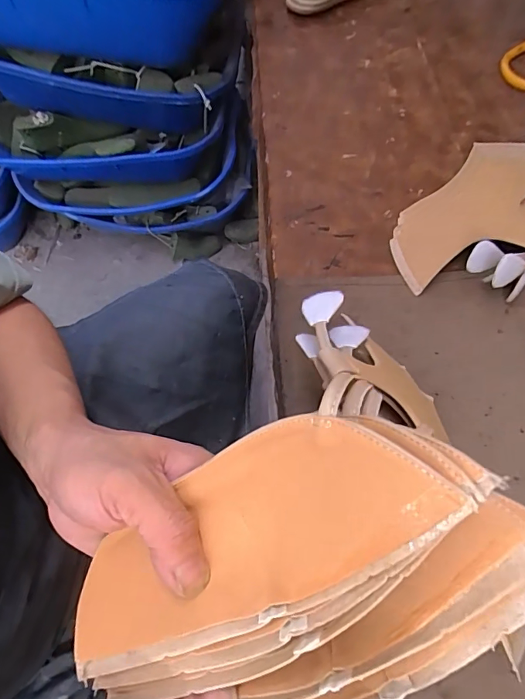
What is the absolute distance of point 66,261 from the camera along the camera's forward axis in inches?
53.87

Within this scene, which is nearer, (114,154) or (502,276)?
(502,276)

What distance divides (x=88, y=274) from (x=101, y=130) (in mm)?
451

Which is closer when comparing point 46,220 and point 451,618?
point 451,618

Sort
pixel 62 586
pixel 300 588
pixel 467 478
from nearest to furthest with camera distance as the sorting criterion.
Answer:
pixel 467 478 < pixel 300 588 < pixel 62 586

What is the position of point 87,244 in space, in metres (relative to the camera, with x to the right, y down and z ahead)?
(-0.565, -0.335, 1.408)

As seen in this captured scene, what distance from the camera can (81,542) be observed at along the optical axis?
8.90 inches

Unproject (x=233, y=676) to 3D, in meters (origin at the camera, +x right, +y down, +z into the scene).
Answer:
(-0.012, 0.134, 0.176)

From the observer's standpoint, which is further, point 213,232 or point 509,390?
point 213,232

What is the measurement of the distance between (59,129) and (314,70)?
688 mm

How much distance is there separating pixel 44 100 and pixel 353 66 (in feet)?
2.260

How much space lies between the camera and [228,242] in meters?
1.355

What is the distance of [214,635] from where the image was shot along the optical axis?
0.187 m

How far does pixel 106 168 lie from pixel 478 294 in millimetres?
913

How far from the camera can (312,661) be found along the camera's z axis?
178mm

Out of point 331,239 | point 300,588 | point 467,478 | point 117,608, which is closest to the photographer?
point 467,478

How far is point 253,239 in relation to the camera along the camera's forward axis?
1350mm

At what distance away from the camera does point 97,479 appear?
19.5cm

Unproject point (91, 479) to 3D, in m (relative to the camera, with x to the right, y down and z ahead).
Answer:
(-0.078, 0.059, 0.196)

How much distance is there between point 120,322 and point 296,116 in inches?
13.13

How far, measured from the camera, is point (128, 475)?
0.194m

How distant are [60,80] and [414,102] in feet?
2.252

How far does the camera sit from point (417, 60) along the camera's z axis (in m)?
0.591
